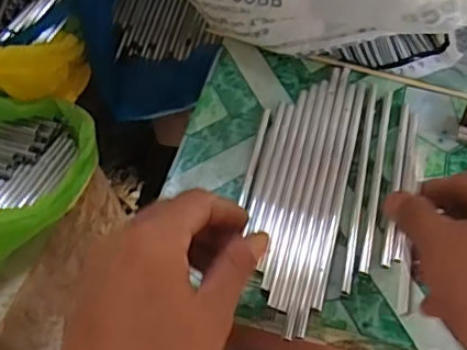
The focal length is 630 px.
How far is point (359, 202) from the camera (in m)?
0.41
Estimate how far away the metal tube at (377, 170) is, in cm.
41.7
